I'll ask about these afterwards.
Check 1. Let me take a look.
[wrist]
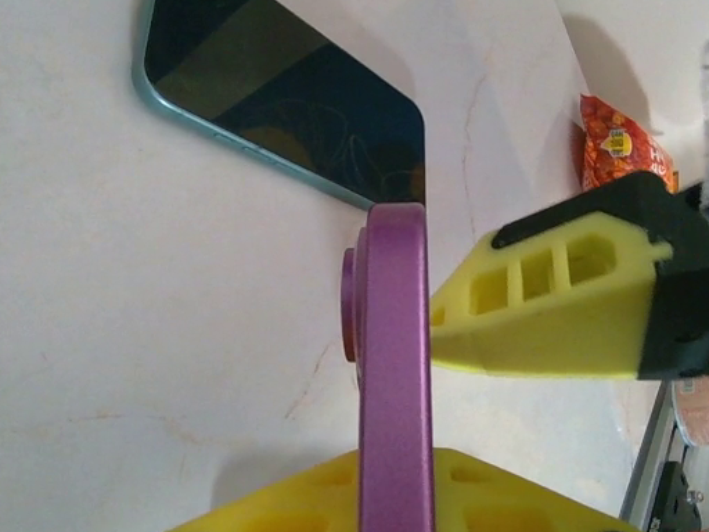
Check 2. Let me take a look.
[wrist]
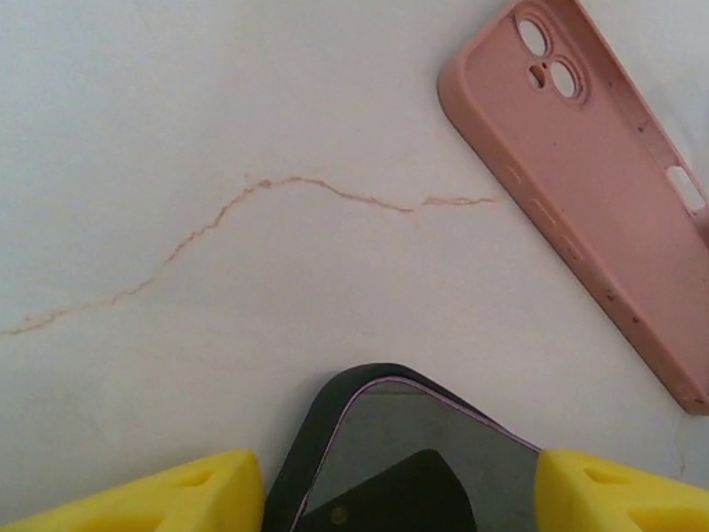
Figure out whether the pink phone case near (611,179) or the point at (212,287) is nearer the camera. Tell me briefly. The point at (212,287).
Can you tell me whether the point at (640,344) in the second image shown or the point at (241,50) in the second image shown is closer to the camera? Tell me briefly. Closer: the point at (241,50) in the second image shown
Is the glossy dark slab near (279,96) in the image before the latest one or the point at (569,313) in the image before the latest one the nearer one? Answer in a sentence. It's the point at (569,313) in the image before the latest one.
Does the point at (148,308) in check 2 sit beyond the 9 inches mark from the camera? No.
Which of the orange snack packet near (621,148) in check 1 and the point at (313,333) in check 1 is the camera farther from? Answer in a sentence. The orange snack packet near (621,148) in check 1 is the more distant one.
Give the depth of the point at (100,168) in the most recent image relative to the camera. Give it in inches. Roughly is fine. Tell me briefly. Looks like 4 inches.
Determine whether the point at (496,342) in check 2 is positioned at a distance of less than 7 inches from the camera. Yes.
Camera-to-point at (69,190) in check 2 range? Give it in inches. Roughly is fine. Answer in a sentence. The depth is 4 inches.
